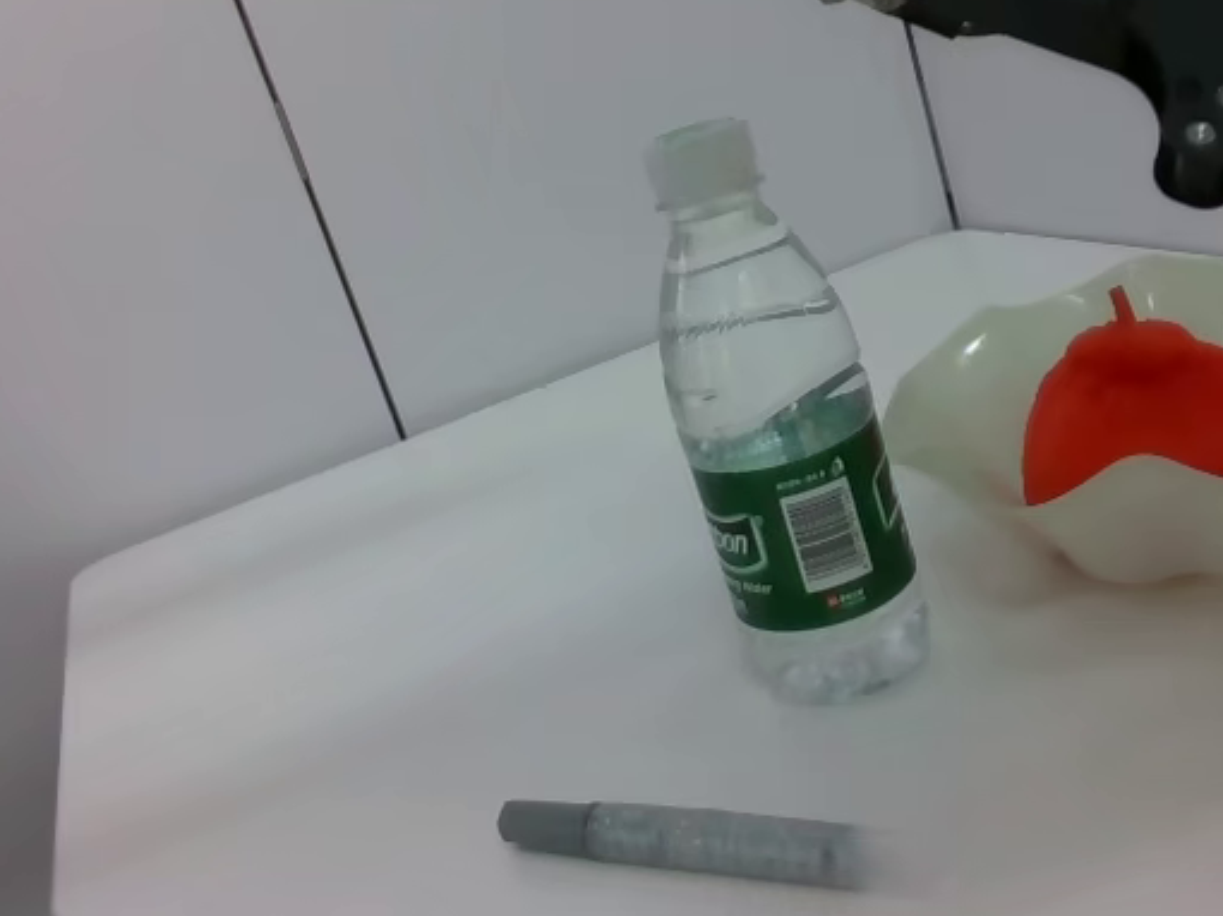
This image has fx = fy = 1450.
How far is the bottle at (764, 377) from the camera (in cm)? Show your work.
Physical span ≈ 17.8 cm
Opposite edges: (696, 126), (852, 697)
Span in the image = √((852 − 696)² + (697 − 126)²) = 592 px
Depth = focal length × physical span / span in the image = 1450 × 17.8 / 592 = 43.6 cm
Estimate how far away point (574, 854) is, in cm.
40.3
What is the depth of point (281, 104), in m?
0.854
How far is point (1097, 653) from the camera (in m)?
0.433
